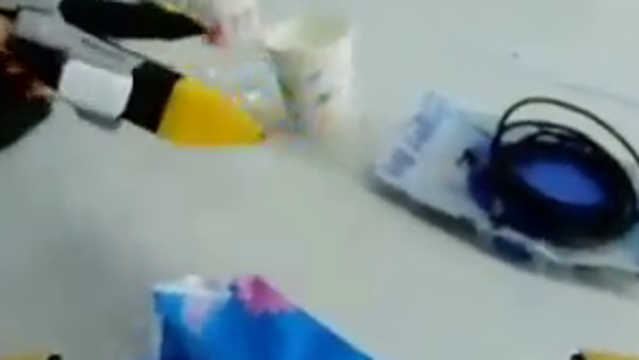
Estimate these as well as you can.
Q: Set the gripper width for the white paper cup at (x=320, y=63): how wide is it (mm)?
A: 57
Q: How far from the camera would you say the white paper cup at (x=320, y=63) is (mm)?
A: 329
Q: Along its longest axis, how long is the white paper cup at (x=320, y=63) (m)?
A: 0.100
